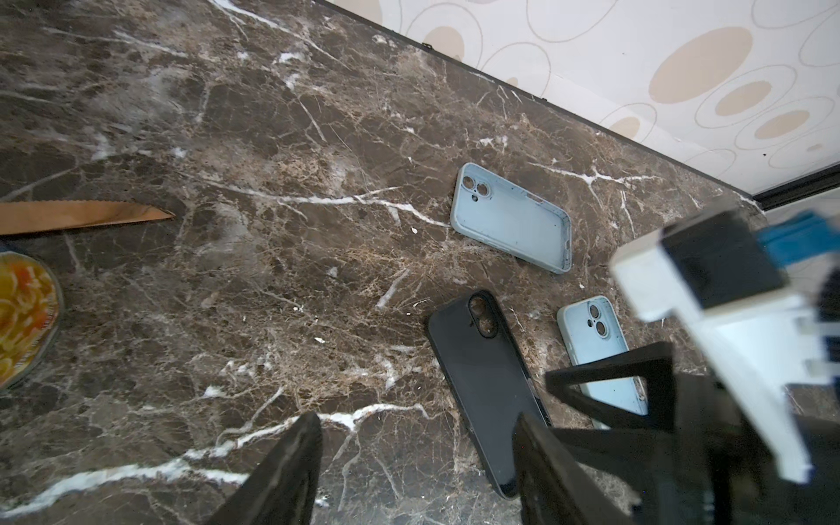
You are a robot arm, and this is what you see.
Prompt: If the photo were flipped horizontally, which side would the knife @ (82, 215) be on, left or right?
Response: right

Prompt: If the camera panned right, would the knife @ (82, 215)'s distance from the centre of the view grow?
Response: yes

